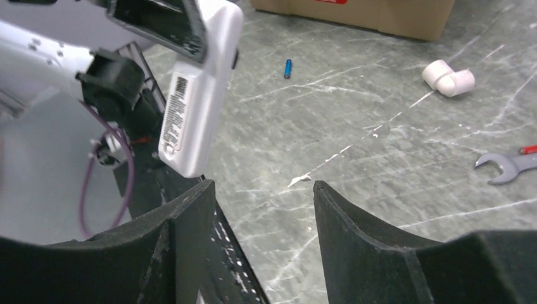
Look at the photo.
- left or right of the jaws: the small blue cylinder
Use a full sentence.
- To grasp the small blue cylinder, the jaws have to slide right.
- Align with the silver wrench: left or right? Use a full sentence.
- To center on the silver wrench, the arm must translate right.
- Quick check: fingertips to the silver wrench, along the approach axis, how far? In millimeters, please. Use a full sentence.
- Projected onto the approach axis, the distance from the fingertips to the silver wrench comes to 132 millimeters.
